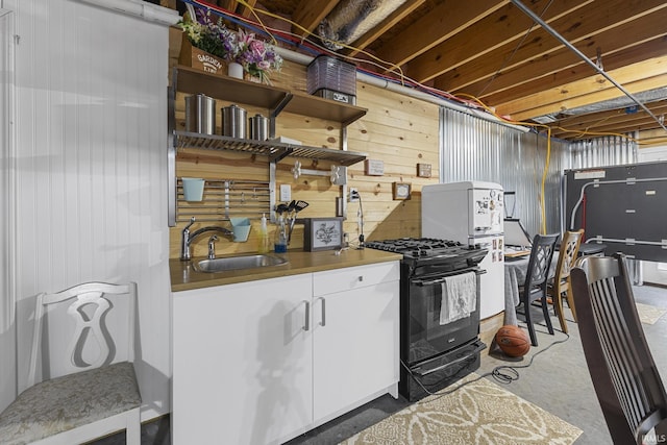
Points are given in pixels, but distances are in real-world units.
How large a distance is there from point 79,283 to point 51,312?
0.18 metres

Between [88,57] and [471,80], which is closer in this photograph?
[88,57]

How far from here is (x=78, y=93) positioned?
162 centimetres

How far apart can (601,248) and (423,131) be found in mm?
3418

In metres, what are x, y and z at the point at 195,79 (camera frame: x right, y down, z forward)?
(-0.81, -0.84, 1.72)

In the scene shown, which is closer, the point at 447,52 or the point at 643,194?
the point at 447,52

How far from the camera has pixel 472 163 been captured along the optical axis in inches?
142

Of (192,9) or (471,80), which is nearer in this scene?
(192,9)

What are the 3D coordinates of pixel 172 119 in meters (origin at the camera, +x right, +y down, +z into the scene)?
(-0.96, -0.62, 1.75)

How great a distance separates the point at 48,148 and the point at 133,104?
0.49 metres

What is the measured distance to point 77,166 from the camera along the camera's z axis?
5.29ft

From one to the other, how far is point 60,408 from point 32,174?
1148 millimetres

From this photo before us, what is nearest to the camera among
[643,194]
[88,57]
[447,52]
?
[88,57]

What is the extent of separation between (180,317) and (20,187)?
113 centimetres

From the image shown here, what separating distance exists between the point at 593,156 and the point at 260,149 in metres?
6.24

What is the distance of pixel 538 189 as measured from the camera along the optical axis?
4.70m

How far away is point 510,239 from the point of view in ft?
11.8

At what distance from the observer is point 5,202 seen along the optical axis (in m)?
1.44

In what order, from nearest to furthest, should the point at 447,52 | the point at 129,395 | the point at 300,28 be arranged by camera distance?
1. the point at 129,395
2. the point at 300,28
3. the point at 447,52

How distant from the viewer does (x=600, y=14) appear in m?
2.13

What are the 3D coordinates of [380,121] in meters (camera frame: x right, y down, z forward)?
(0.45, -0.97, 2.79)

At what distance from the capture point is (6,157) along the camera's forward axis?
4.73 feet

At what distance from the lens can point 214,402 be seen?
4.42 ft
